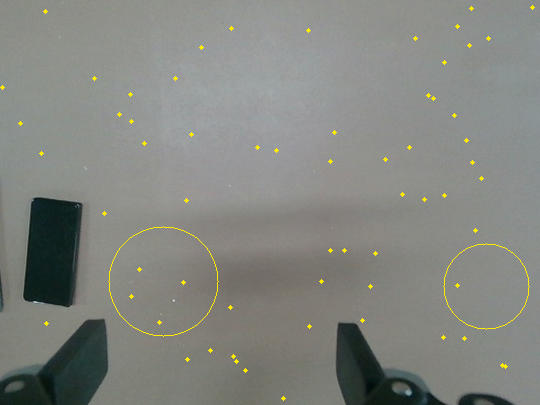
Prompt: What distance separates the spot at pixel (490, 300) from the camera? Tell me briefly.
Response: 598 millimetres, roughly.

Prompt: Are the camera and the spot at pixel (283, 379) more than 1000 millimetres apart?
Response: no

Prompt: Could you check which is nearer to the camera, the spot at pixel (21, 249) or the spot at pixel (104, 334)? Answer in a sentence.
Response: The spot at pixel (104, 334) is in front.

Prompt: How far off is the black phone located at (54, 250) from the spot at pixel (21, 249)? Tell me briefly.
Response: About 58 millimetres.

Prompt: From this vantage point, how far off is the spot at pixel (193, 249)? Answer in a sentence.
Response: I'd estimate 574 millimetres.

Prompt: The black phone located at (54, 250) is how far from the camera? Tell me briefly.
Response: Estimated at 557 millimetres.

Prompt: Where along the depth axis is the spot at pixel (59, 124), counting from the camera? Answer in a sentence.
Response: Its depth is about 543 millimetres.

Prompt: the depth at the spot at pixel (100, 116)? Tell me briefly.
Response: About 543 millimetres from the camera.

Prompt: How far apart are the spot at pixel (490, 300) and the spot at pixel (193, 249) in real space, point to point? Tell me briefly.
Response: Just about 448 millimetres.

